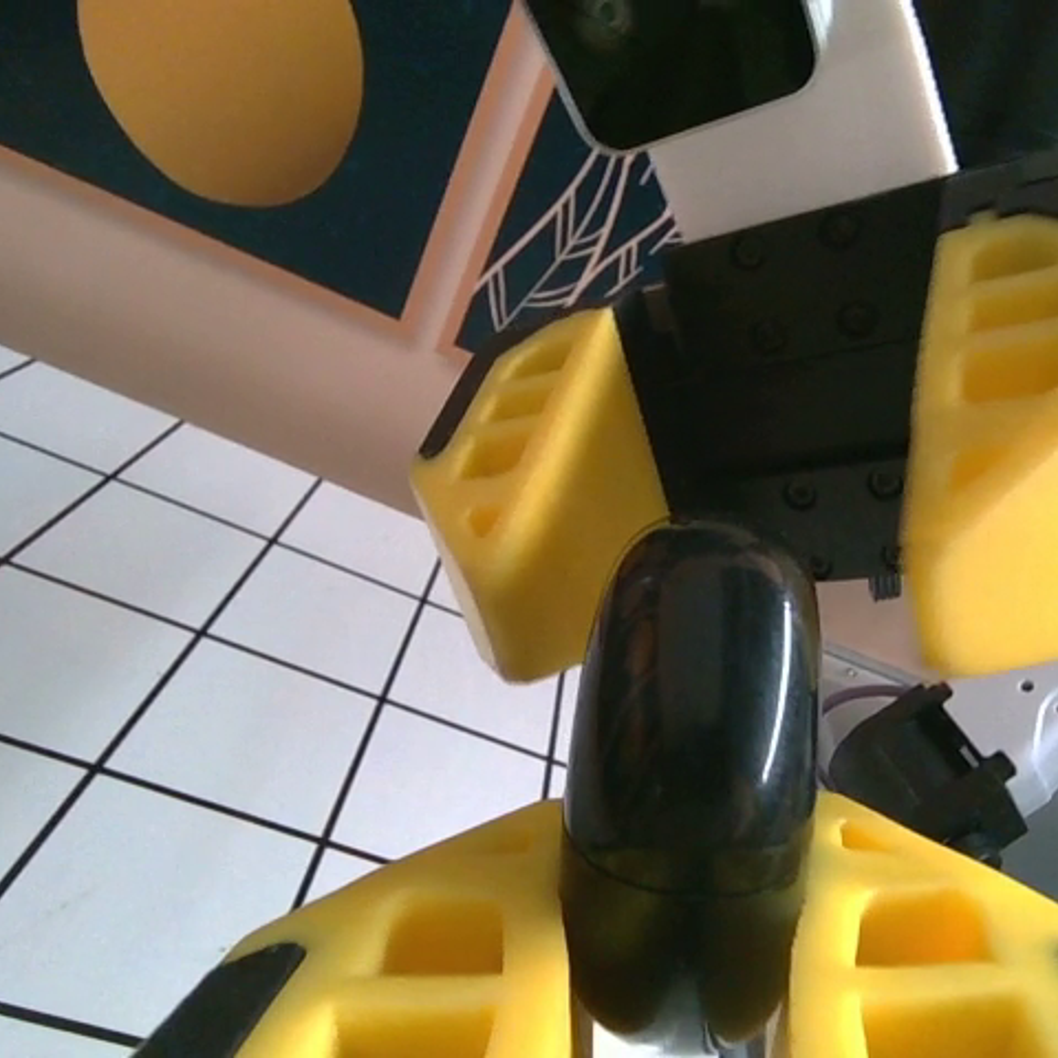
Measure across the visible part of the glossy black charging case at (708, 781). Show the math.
Physical size ≈ 1.9 cm
Edge pixels: (570, 770), (816, 791)
Size in pixels = √((816 − 570)² + (791 − 770)²) = 247 px
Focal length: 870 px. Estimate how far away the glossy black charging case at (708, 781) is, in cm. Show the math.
Depth = focal length × physical size ÷ size in pixels = 870 × 1.9 ÷ 247 = 6.7 cm
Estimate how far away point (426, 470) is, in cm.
12.7
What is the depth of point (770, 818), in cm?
6.4
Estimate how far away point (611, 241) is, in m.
0.619
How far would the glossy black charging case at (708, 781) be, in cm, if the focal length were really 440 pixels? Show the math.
Depth = focal length × physical size ÷ size in pixels = 440 × 1.9 ÷ 247 = 3.4 cm
